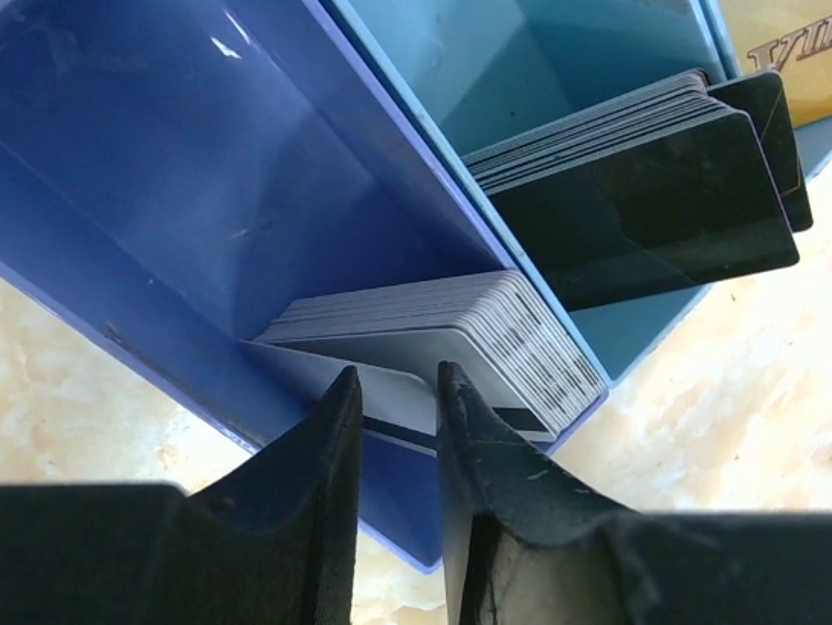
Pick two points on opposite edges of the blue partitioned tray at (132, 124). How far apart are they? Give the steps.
Actual size: about 7.2 cm
Edge pixels: (46, 305), (341, 35)
Size in pixels = sqrt((341 - 46)^2 + (305 - 35)^2) = 400 px
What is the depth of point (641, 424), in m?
0.321
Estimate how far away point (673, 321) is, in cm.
19.1
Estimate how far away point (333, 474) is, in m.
0.095
